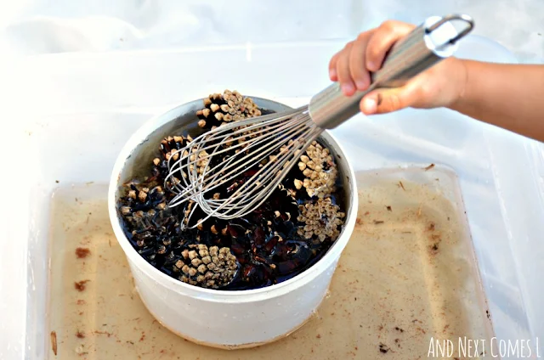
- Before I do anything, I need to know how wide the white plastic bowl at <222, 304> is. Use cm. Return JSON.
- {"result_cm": 20.8}
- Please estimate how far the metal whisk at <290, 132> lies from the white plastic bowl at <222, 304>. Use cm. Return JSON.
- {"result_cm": 14.5}
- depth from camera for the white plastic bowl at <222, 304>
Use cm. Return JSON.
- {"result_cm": 67.1}
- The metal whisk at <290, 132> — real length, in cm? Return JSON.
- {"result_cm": 28.4}
